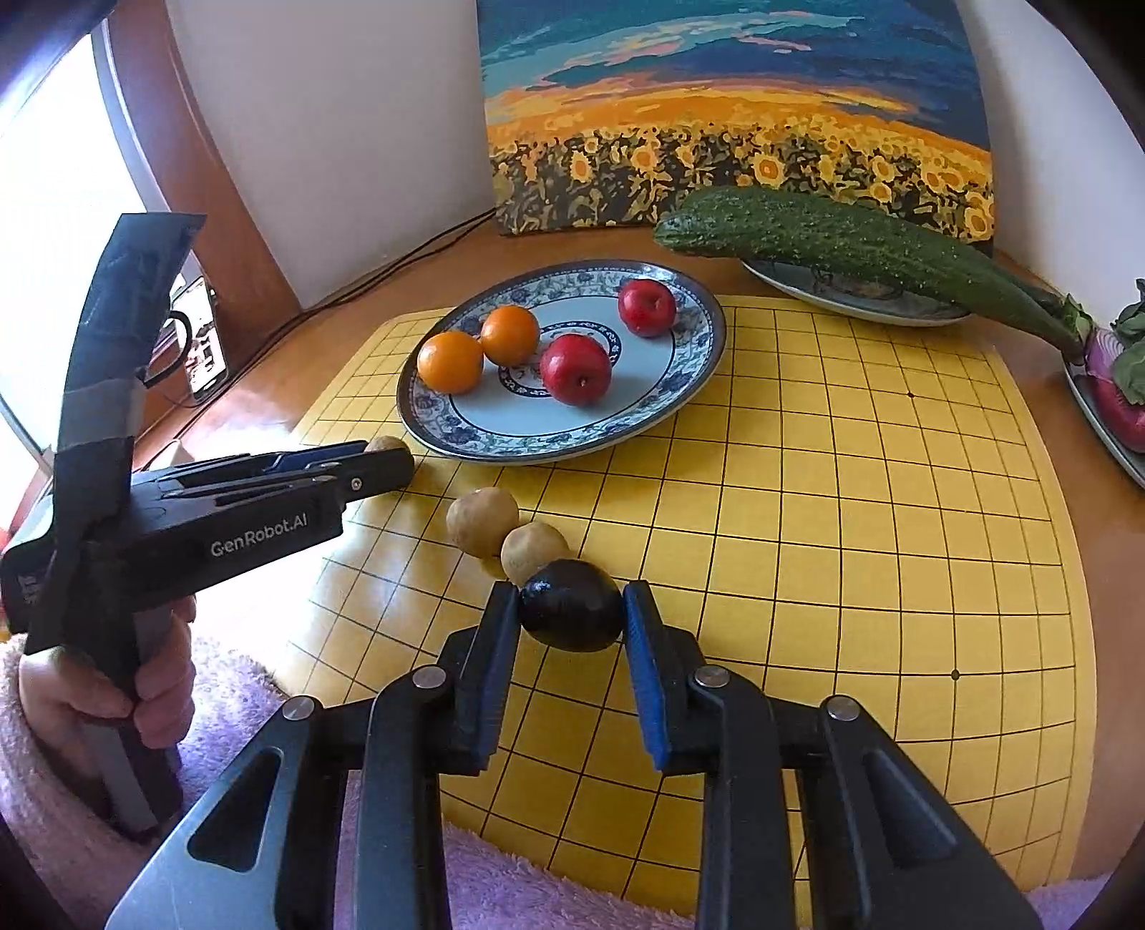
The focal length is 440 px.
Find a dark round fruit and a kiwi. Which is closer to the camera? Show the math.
Dark round fruit: at (570, 605), depth ≈ 10.8 cm
Kiwi: at (479, 521), depth ≈ 14.9 cm
Depths: 10.8 < 14.9
Closer: dark round fruit
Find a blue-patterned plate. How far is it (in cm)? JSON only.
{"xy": [507, 421], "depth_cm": 20.4}
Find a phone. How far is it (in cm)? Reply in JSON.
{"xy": [205, 363], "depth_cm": 39.4}
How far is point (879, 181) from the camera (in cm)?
23.1
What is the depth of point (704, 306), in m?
0.210
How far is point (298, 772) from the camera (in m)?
0.048
